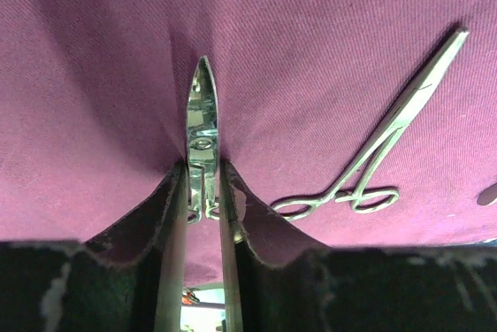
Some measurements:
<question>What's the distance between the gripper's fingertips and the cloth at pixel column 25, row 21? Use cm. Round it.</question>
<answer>approximately 9cm</answer>
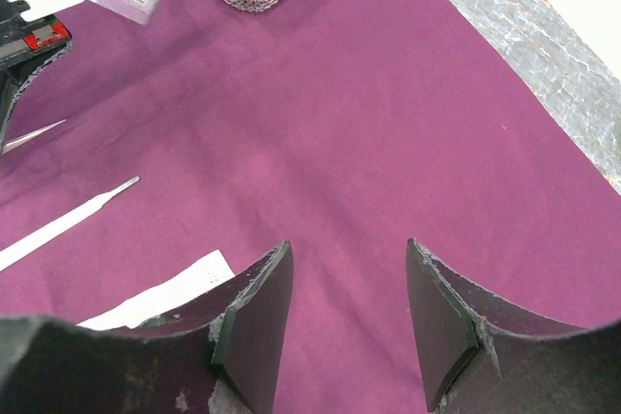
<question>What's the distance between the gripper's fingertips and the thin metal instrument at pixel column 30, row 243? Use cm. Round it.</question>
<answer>approximately 26cm</answer>
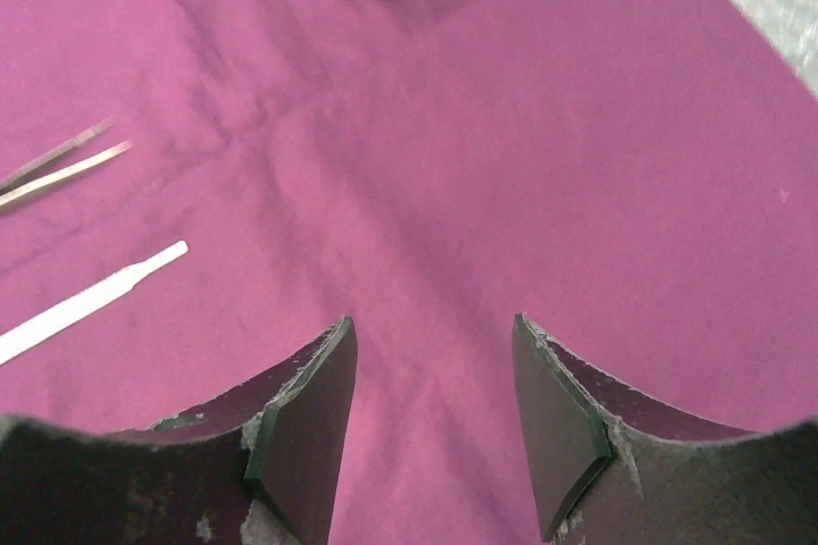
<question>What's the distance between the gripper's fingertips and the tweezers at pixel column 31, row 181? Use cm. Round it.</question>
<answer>approximately 25cm</answer>
